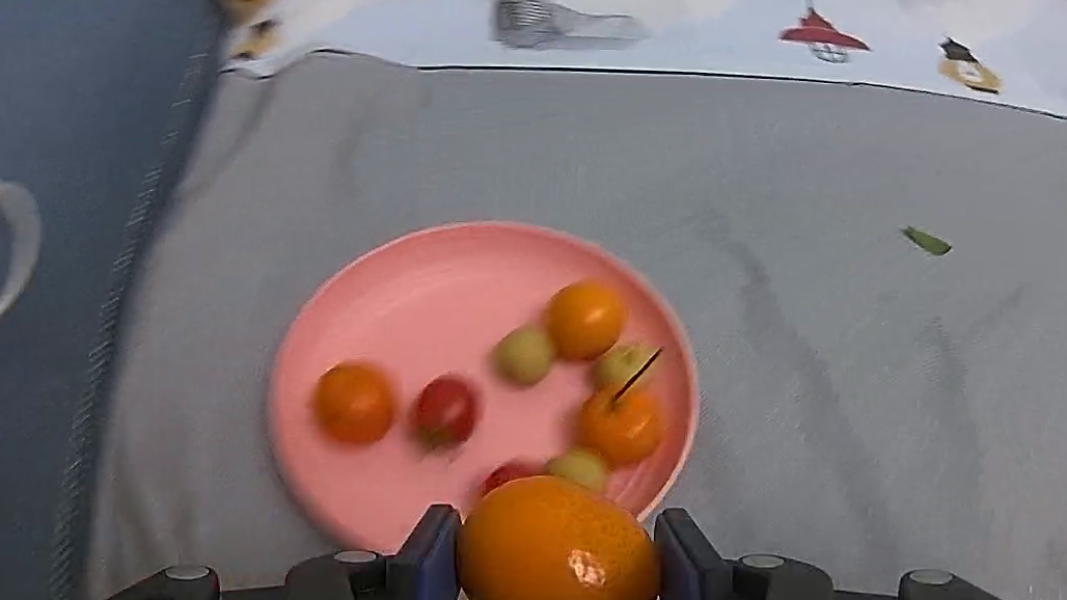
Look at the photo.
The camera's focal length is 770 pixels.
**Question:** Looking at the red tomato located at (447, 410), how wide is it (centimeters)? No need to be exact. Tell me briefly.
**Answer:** The red tomato located at (447, 410) is roughly 3 cm across.

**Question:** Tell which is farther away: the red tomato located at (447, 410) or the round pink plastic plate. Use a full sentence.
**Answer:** Of the red tomato located at (447, 410) and the round pink plastic plate, the more distant from the viewpoint is the round pink plastic plate.

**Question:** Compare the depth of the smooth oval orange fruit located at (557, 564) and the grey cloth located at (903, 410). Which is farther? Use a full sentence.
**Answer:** Ranking the smooth oval orange fruit located at (557, 564) and the grey cloth located at (903, 410) by depth, the farther comes out as the grey cloth.

